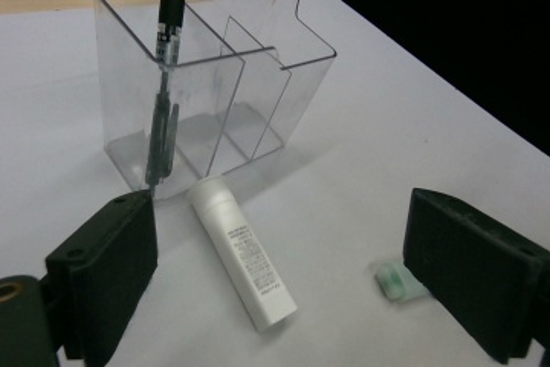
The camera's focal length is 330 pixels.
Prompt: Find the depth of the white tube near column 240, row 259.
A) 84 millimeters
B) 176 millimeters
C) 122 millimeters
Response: B)

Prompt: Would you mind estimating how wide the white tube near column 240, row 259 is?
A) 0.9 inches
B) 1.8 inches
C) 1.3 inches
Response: A)

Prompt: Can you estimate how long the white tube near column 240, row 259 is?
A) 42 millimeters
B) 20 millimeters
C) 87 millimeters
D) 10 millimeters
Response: C)

